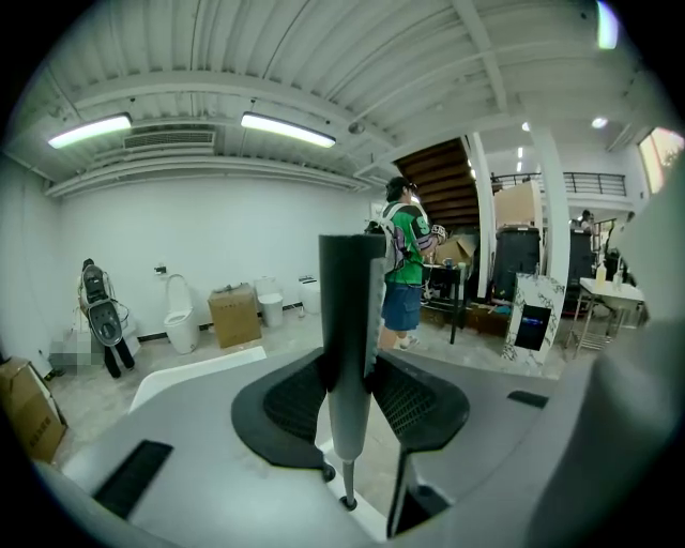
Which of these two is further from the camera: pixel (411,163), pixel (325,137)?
Pixel (411,163)

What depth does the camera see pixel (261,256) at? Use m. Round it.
Roughly 2.6 meters

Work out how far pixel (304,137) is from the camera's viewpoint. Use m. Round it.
Roughly 1.6 meters

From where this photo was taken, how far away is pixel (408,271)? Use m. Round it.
Roughly 1.1 meters

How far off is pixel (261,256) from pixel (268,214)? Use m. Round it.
Roughly 0.8 meters

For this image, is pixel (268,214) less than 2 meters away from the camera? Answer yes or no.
No

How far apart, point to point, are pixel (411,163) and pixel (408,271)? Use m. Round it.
Roughly 2.7 meters

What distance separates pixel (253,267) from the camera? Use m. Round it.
Roughly 2.5 meters

